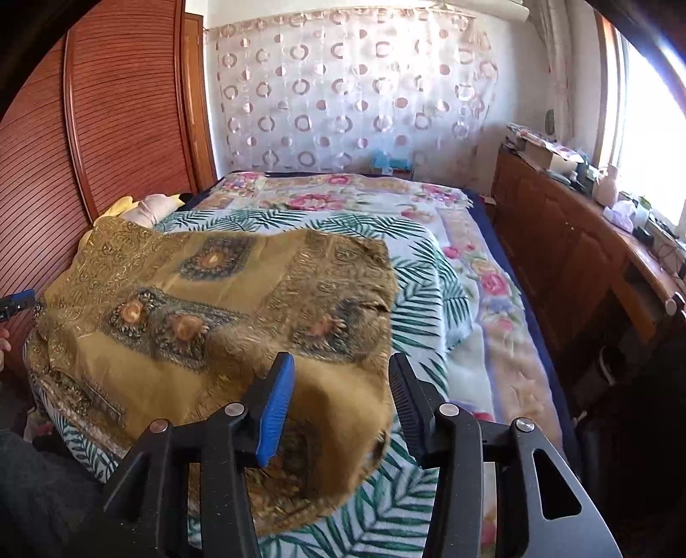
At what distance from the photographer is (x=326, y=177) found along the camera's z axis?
1362mm

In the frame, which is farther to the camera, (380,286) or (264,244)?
(264,244)

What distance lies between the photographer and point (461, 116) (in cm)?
144.5

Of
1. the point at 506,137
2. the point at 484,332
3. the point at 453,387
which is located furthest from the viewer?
the point at 506,137

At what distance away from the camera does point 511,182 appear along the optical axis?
55.56 inches

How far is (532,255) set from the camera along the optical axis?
3.864ft

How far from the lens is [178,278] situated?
0.296 m

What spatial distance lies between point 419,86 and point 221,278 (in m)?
1.944

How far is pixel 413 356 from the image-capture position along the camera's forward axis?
0.772 ft

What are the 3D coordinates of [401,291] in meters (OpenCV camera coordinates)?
(0.067, -0.002, 0.289)

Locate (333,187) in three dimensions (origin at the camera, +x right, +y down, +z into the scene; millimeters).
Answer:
(-37, -529, 1262)

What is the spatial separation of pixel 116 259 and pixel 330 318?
401 millimetres

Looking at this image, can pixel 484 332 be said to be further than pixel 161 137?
No

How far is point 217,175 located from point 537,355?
8.305 ft

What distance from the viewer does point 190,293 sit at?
27.3cm

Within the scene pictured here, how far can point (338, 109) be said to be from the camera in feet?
5.329

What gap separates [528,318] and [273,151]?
2.094 m
